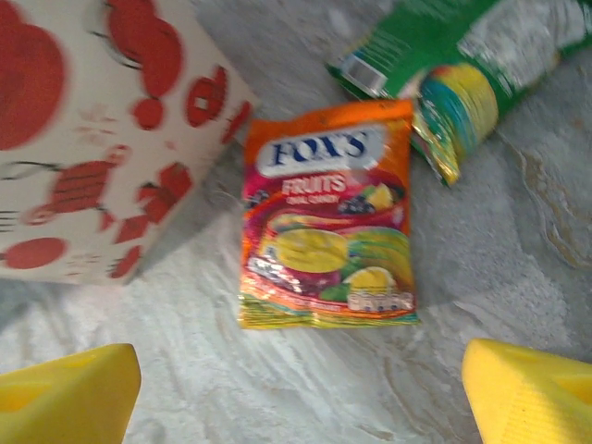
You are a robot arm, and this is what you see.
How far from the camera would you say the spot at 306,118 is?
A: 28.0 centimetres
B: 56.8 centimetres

A: 28.0 centimetres

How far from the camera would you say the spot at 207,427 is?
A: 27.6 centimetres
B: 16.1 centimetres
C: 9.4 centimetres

A: 27.6 centimetres

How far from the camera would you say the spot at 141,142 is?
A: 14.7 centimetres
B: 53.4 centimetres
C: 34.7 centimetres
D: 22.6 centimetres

D: 22.6 centimetres

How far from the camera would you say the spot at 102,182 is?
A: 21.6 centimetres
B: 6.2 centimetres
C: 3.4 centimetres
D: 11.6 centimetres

A: 21.6 centimetres

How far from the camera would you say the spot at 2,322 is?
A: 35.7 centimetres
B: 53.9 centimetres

A: 35.7 centimetres

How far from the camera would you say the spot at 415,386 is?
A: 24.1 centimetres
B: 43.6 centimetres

A: 24.1 centimetres

